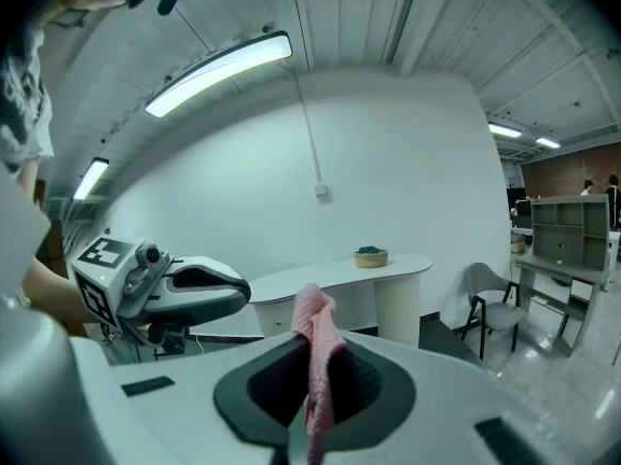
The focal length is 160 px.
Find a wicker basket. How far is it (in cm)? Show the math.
Pixel: (364, 261)
Edges: (355, 259), (387, 259)
Span in the image = 387 - 355 = 32 px
Real span ~ 19.3 cm
Depth = focal length * real span / span in the image = 160 * 19.3 / 32 = 96.5 cm
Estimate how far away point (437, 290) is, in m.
1.26
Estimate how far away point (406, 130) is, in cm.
110.4
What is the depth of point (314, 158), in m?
1.21
